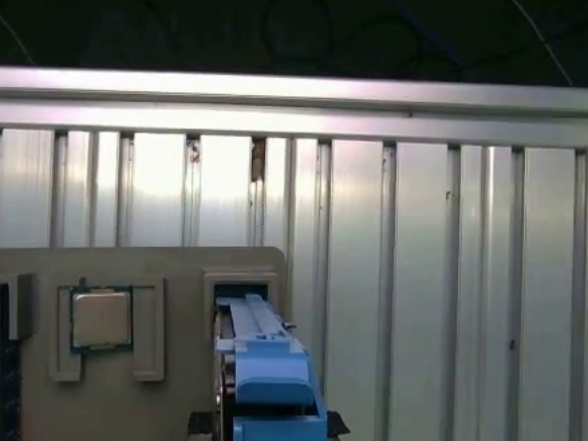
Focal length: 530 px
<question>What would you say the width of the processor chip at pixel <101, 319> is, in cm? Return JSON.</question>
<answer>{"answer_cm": 3.2}</answer>
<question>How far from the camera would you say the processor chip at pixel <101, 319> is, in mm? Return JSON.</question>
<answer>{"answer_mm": 302}</answer>
